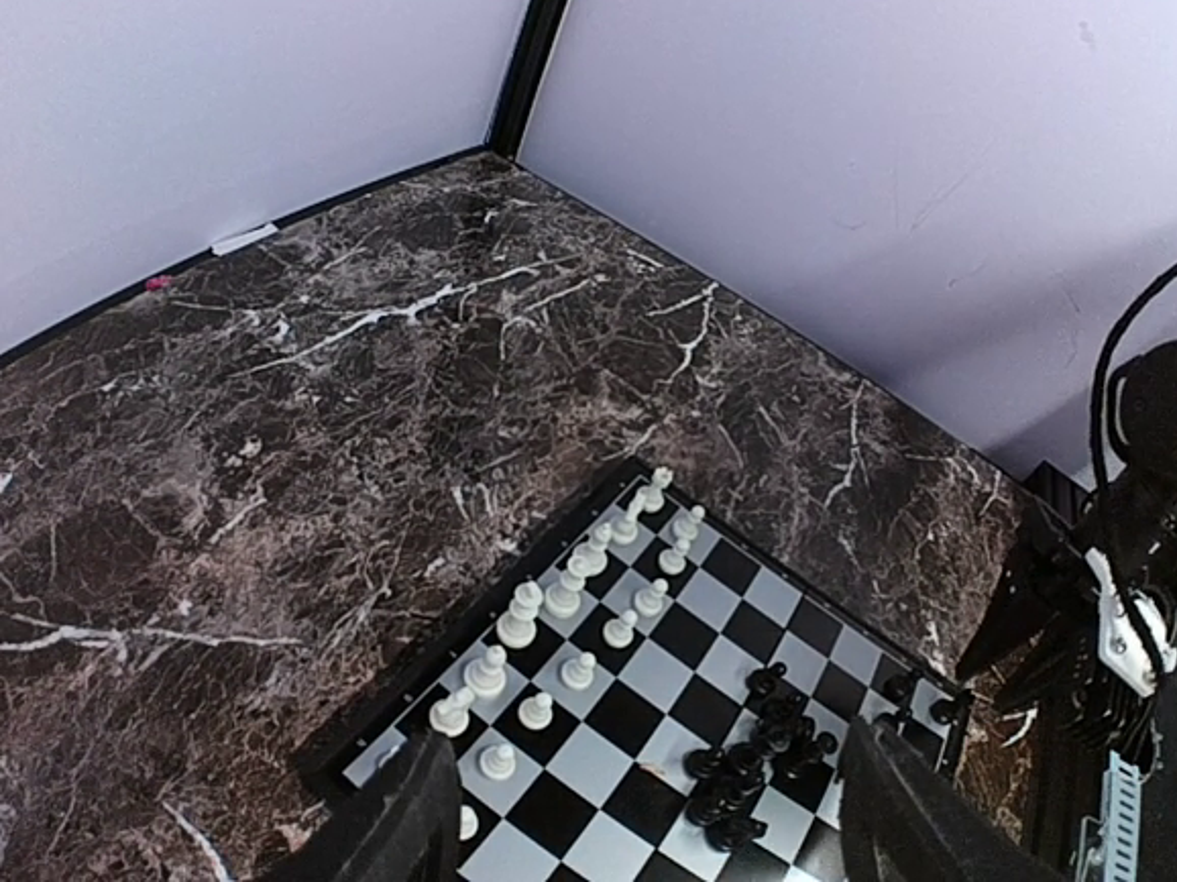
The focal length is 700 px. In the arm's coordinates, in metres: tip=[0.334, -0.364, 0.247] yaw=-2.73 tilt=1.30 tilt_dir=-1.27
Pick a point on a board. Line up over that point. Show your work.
Board: pixel (595, 795)
Spot straight below the gripper: below the image
Gap right in the image: about 0.055 m
Gap up in the image: about 0.062 m
Image right, in the arm's axes = (cos(yaw), sin(yaw)) = (cos(-2.73), sin(-2.73)) = (-0.916, -0.400)
Image up, in the arm's axes = (-sin(yaw), cos(yaw)) = (0.400, -0.916)
Move = gap right * image right + gap up * image up = 0.055 * (-0.916, -0.400) + 0.062 * (0.400, -0.916) = (-0.026, -0.079) m
New position = tip + move = (0.334, -0.364) + (-0.026, -0.079) = (0.308, -0.443) m
Length of the move = sqrt((-0.026)^2 + (-0.079)^2) = 0.083 m
Lined up already (within 0.02 m)? 0.083 >= 0.02, so no
